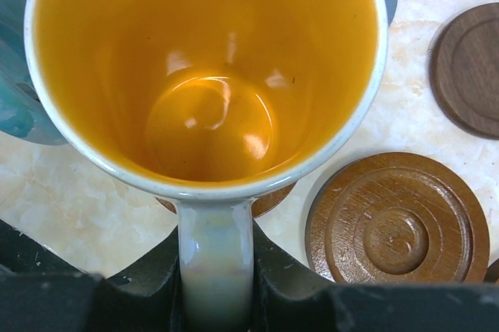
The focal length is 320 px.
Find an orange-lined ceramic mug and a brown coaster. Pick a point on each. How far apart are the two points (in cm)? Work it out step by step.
Orange-lined ceramic mug: pixel (207, 93), depth ≈ 16.2 cm
Brown coaster: pixel (398, 223), depth ≈ 19.7 cm
Gap in the image plane ≈ 13.6 cm
Depth gap = 19.7 − 16.2 = 3.5 cm
Total distance = √(gap in the image plane² + depth gap²) = √(13.6² + 3.5²) = 14.0 cm
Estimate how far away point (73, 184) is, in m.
0.21
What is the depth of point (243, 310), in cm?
9.2
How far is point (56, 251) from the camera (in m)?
0.20
